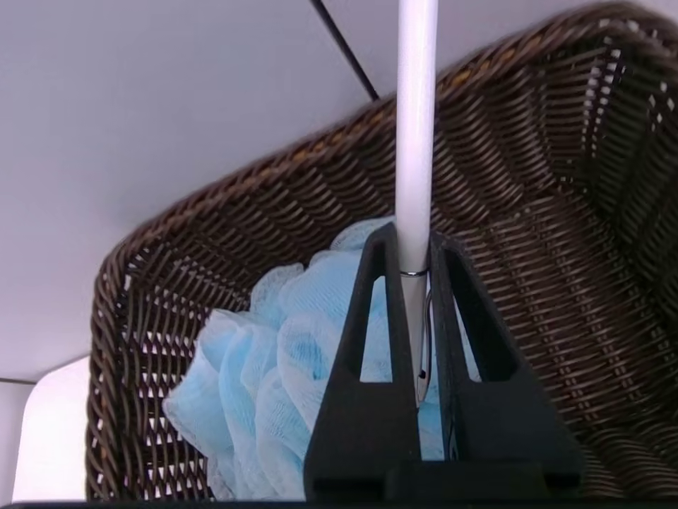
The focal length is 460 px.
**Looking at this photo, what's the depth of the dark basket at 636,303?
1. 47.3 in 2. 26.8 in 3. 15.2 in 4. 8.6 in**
4

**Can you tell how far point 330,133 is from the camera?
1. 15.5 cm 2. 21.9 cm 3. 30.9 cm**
2

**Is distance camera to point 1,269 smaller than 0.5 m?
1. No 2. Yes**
2

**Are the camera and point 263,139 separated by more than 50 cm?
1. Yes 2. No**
2

